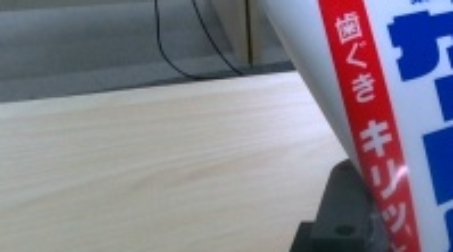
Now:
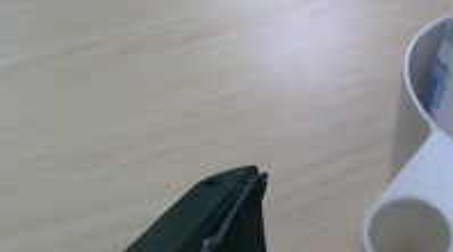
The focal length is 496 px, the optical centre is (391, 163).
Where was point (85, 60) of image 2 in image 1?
[100, 193]
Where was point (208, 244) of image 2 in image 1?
on the gripper
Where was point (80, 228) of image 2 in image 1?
out of view
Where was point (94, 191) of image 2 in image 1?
out of view
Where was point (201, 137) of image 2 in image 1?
out of view
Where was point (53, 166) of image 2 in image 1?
out of view
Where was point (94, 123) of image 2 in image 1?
out of view
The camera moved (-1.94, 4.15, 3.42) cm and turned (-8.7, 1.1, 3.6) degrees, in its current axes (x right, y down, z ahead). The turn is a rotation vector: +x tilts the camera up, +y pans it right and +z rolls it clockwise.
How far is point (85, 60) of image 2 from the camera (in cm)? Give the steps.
Match in image 1: (100, 193)
Lens distortion: small
With the camera's turn undone = (100, 193) rotated by (8.7, -1.1, -3.6) degrees = (87, 136)
Shift in y = 136 − 60 = 76 px
Pixels from centre = 136 − 163 = -27 px
Depth = (focal length × move down − pixels from centre × move ahead) ÷ shift = (496 × 4.15 − (-27) × 3.42) ÷ 76 = (2058.4 − (-92.34)) ÷ 76 = 2150.74 ÷ 76 = 28.3 cm
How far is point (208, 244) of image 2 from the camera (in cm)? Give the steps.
Match in image 1: it moves with the camera, so can't triangulate
Depth ≈ 7.5 cm
